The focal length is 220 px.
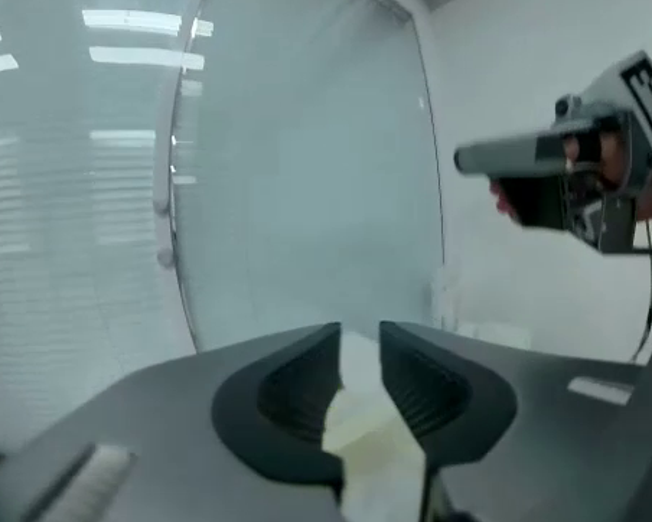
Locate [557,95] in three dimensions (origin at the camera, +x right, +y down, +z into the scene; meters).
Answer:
(0.998, -0.704, 0.438)

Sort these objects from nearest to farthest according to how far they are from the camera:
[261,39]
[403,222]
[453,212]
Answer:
[261,39] < [403,222] < [453,212]

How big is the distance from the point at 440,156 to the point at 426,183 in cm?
24.5

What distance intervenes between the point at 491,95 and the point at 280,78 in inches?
39.89

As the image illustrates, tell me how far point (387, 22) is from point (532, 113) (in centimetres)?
84.1

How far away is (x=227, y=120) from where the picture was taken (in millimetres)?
439

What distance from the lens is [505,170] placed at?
0.090 m

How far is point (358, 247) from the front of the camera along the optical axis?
727 millimetres

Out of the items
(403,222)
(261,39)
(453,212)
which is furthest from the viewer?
(453,212)

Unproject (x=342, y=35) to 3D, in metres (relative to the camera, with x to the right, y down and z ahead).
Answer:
(0.015, -0.810, 0.540)

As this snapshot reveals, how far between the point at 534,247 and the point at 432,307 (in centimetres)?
57.7

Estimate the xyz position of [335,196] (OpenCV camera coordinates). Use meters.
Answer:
(0.025, -0.192, 0.638)

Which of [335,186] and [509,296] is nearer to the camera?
[335,186]

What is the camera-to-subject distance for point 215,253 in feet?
1.591

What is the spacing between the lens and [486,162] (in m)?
0.097

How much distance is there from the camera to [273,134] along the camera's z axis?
0.506 meters

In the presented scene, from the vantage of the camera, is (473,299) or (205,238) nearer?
(205,238)

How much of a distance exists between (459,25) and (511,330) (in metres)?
1.771

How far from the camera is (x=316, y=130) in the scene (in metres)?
0.568

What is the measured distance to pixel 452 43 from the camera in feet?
2.393

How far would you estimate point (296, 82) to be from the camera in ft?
1.656

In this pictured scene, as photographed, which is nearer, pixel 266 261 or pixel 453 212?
pixel 266 261

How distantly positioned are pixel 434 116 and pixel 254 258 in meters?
1.104
